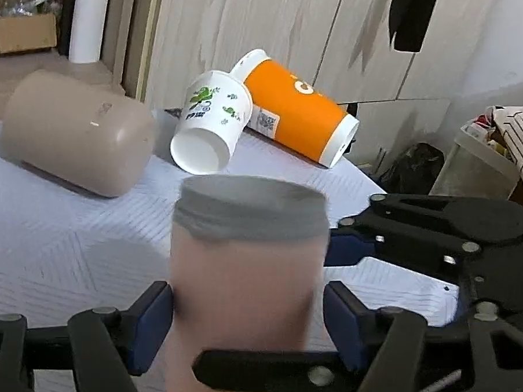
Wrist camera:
1. If a depth cutoff kept only the closer of the orange paper cup and the beige tumbler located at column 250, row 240, would the orange paper cup be kept?
no
2. After a quarter turn clockwise of the image, which of the orange paper cup or the beige tumbler lies closer to the right edge?
the orange paper cup
3. Treating the image as a 2D array with row 0 at the bottom, is the orange paper cup in a higher-numbered row than the beige tumbler?
yes
4. With +z pointing forward from the camera, does the orange paper cup have the lesser z coordinate compared with the beige tumbler?
no
